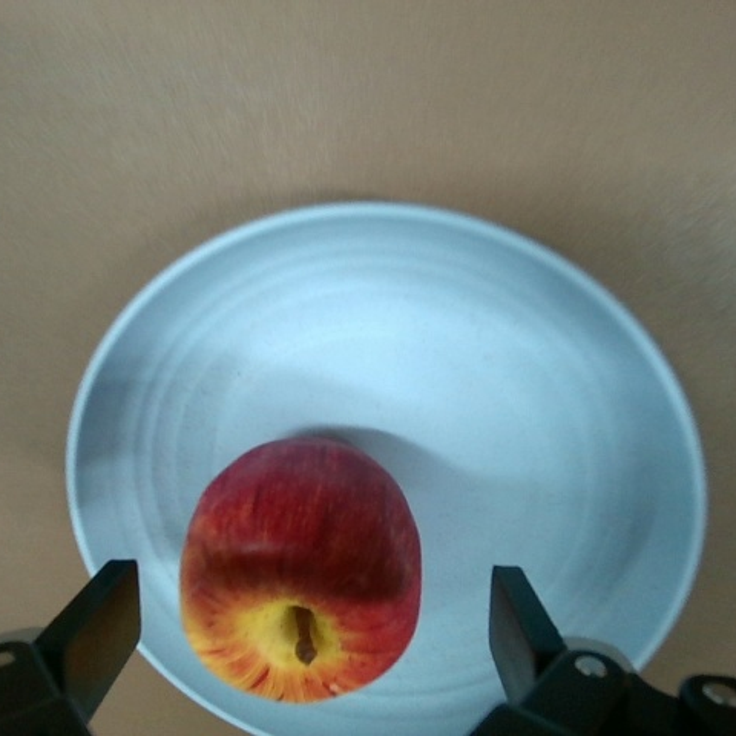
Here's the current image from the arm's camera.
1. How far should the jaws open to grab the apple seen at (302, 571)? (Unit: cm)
about 6.4 cm
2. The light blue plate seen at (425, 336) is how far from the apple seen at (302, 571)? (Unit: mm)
about 79 mm
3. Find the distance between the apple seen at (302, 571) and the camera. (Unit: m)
about 0.147 m
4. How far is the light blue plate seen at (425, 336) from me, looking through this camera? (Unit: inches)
about 7.2 in
